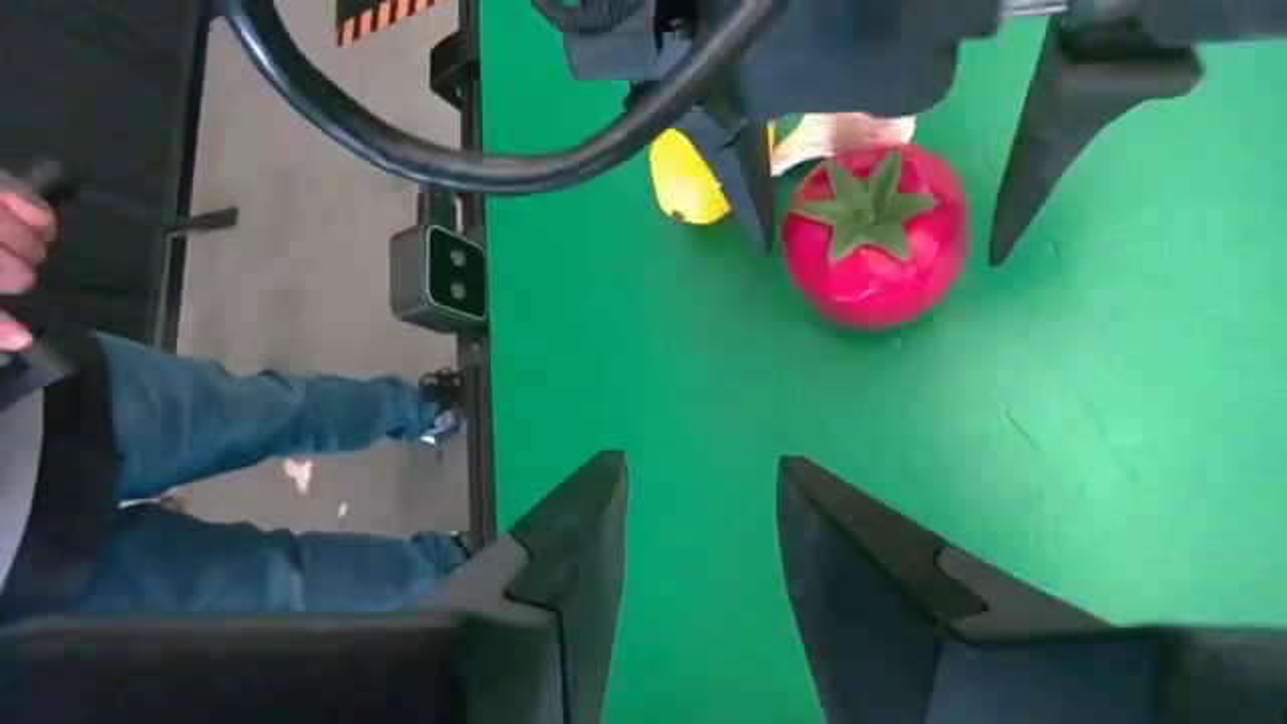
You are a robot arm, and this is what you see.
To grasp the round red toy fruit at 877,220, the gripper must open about 0.061 m.
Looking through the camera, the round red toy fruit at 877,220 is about 0.221 m away.
